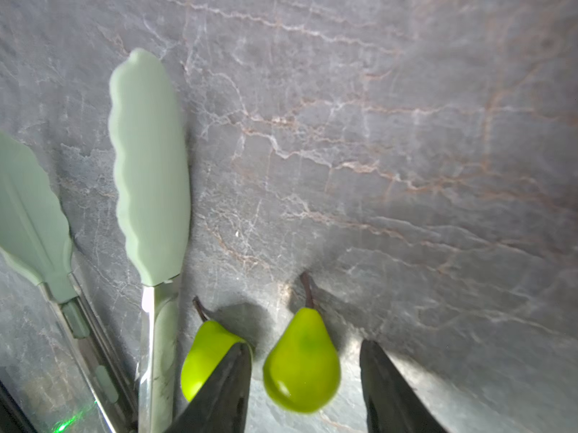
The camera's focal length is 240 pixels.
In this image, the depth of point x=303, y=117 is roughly 10.1cm.
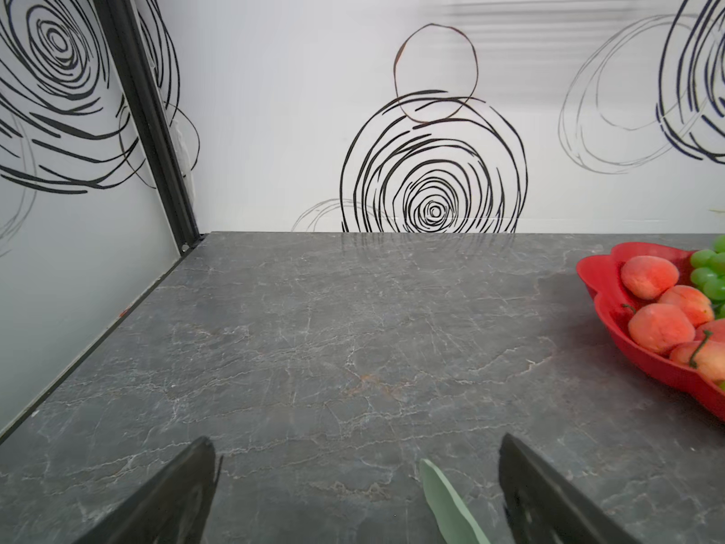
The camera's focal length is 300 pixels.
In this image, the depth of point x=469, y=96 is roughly 46.1cm.
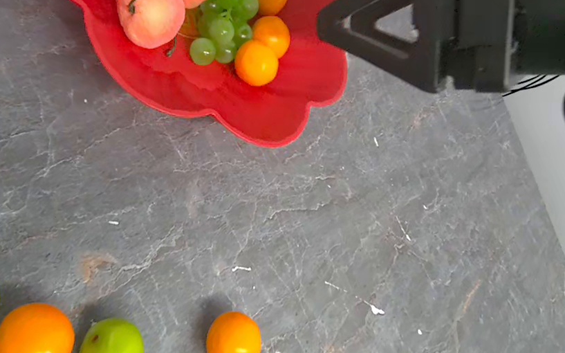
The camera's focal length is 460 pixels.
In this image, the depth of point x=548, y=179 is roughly 71.5cm.
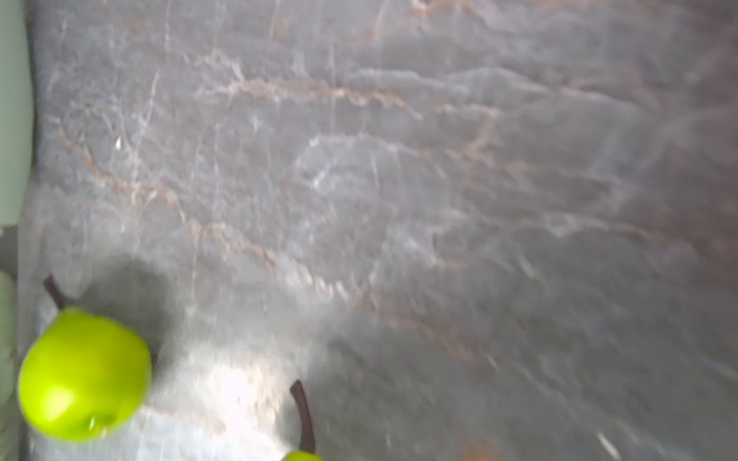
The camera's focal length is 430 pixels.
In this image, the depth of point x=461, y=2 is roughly 9.8cm.
